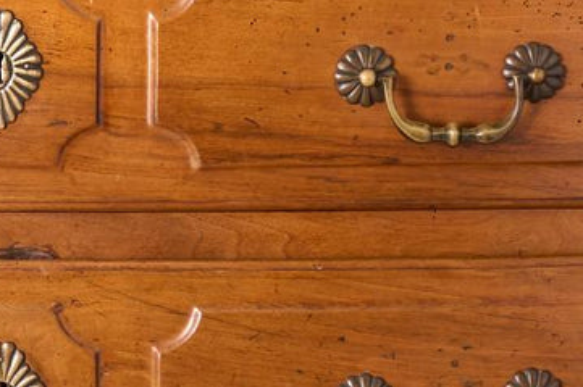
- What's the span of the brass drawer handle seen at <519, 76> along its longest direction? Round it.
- 0.13 m
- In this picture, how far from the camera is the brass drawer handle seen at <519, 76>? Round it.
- 1.09 m
